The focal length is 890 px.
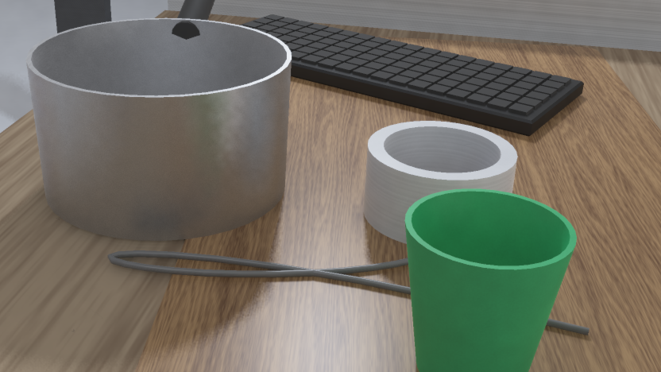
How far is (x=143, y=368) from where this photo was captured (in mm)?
436

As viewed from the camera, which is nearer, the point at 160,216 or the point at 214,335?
the point at 214,335

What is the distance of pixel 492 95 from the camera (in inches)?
30.20

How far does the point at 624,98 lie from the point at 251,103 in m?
0.43

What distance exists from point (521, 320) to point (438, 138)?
0.24m

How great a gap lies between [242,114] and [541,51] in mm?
510

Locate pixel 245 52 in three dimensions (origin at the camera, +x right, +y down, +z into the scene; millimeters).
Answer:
(-62, -98, 650)

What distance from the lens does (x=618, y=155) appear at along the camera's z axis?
0.70 meters

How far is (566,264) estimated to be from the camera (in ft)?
1.31

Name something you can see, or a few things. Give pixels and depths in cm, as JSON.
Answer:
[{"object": "cup", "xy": [478, 302], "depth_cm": 39.1}, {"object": "pot", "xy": [161, 139], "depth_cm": 52.0}]

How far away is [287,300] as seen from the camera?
1.630 ft

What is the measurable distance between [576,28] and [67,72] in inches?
24.48

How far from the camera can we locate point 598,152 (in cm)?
70.7

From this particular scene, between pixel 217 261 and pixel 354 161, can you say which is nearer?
pixel 217 261

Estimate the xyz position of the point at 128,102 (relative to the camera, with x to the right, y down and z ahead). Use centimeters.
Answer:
(-11.6, -4.7, 50.9)

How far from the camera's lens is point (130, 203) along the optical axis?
1.768ft

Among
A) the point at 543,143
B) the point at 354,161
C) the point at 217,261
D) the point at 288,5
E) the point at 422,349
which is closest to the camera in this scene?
the point at 422,349

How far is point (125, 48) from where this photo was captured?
655mm
